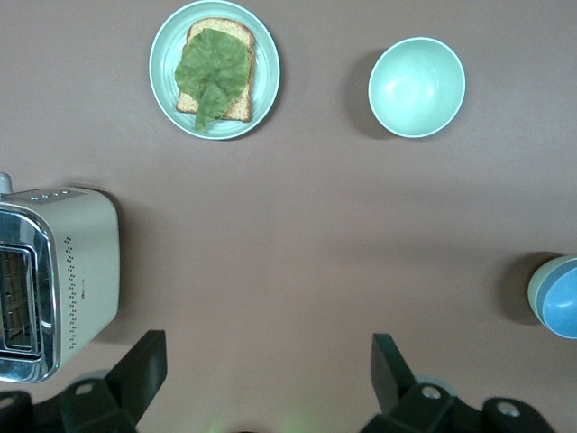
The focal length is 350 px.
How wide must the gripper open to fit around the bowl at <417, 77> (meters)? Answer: About 0.133 meters across.
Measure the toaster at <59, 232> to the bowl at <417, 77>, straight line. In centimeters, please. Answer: approx 54.9 centimeters
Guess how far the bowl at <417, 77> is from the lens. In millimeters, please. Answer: Roughly 524 millimeters from the viewpoint.
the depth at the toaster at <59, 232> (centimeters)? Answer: Its depth is about 45.0 centimeters.
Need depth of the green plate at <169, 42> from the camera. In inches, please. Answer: Around 20.8 inches.
